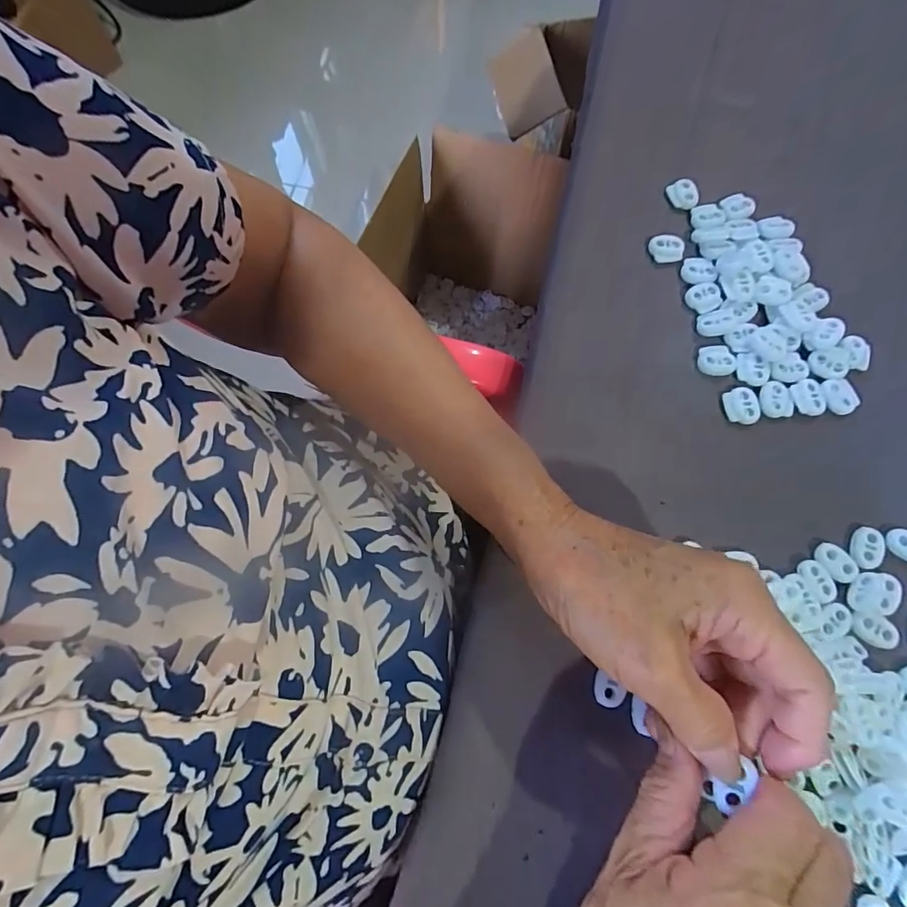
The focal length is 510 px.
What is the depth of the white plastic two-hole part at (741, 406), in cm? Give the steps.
Edge pixels: (722, 406), (760, 406)
Actual span ~ 2.2 cm
Apparent span = 760 - 722 = 38 px
Depth = focal length * actual span / apparent span = 510 * 2.2 / 38 = 29.5 cm
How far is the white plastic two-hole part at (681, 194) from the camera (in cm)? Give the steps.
Edge pixels: (664, 193), (699, 193)
Actual span ~ 2.4 cm
Apparent span = 699 - 664 = 35 px
Depth = focal length * actual span / apparent span = 510 * 2.4 / 35 = 35.0 cm
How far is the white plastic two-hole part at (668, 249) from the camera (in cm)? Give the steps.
Edge pixels: (646, 249), (684, 249)
Actual span ~ 2.5 cm
Apparent span = 684 - 646 = 38 px
Depth = focal length * actual span / apparent span = 510 * 2.5 / 38 = 33.6 cm
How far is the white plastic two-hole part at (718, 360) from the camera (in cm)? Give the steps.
Edge pixels: (696, 360), (736, 360)
Actual span ~ 2.4 cm
Apparent span = 736 - 696 = 40 px
Depth = focal length * actual span / apparent span = 510 * 2.4 / 40 = 30.6 cm
